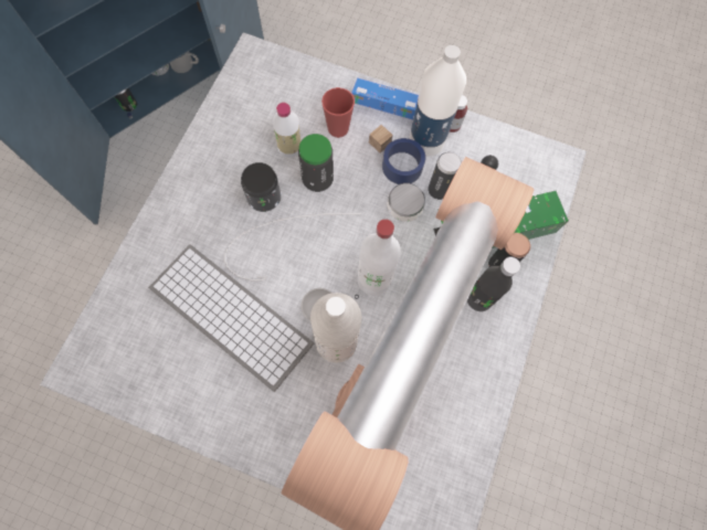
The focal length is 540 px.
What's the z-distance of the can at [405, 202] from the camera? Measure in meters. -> Maybe 1.2 meters.
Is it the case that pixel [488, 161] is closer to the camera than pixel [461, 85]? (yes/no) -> No
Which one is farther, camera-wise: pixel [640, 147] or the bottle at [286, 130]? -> Pixel [640, 147], it's more distant.
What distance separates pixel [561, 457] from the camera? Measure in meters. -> Its depth is about 1.8 meters.
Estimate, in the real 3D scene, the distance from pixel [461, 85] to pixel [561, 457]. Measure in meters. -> approx 1.3 meters
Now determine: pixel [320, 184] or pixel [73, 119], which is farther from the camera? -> Pixel [73, 119], it's more distant.
